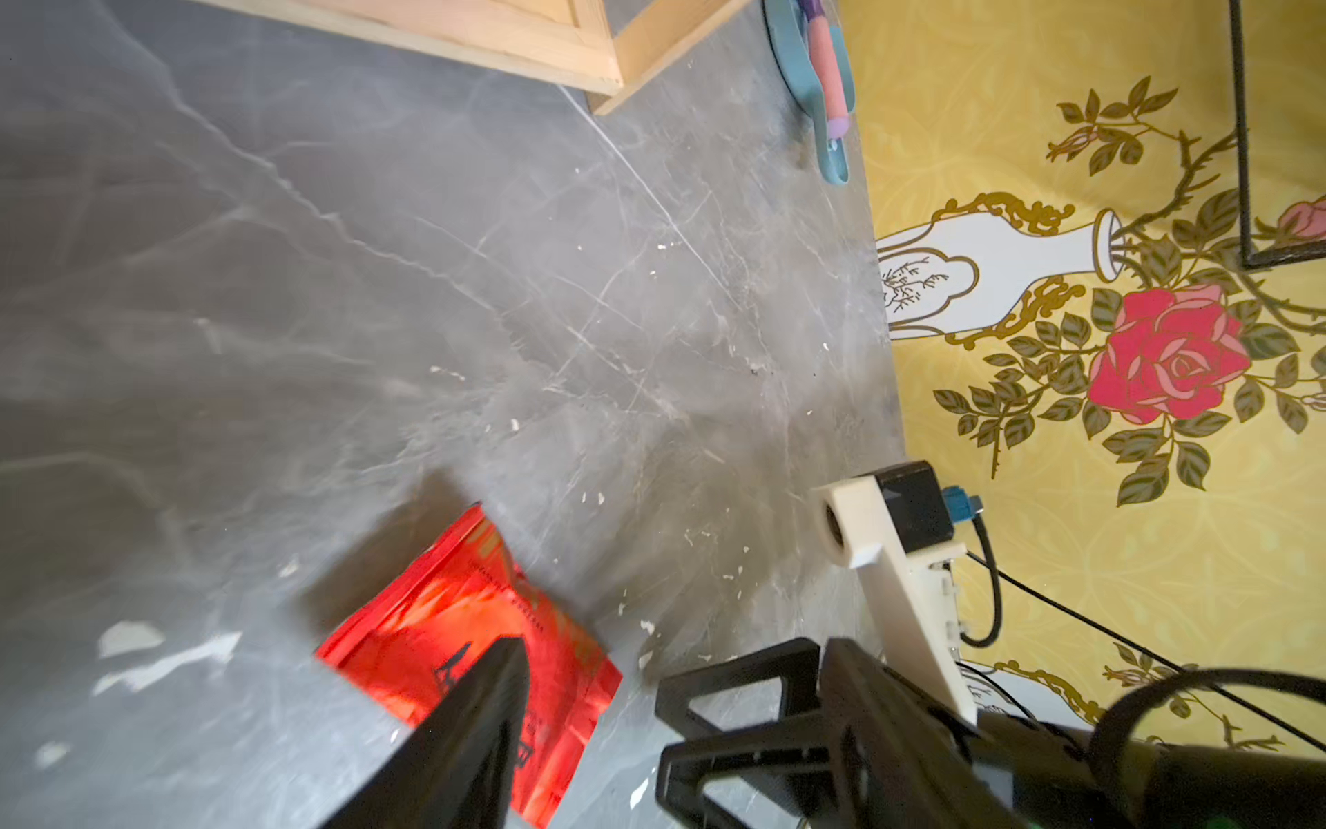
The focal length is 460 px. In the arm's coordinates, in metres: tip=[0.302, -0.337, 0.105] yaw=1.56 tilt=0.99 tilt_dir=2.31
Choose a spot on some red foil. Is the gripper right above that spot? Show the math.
Red foil: at (459, 624)
Going straight down, the gripper lands at: (472, 592)
Gap right in the image: about -0.003 m
Gap up in the image: about -0.009 m
Image right, in the arm's axes = (cos(yaw), sin(yaw)) = (cos(1.56), sin(1.56)) = (0.011, 1.000)
Image up, in the arm's axes = (-sin(yaw), cos(yaw)) = (-1.000, 0.011)
Move = gap right * image right + gap up * image up = -0.003 * (0.011, 1.000) + (-0.009) * (-1.000, 0.011) = (0.009, -0.003) m
Goal = tip + move = (0.302, -0.337) + (0.009, -0.003) = (0.311, -0.340) m
Distance to move = sqrt(0.009^2 + (-0.003)^2) = 0.009 m
Lined up (within 0.02 m)? 0.009 < 0.02, so yes
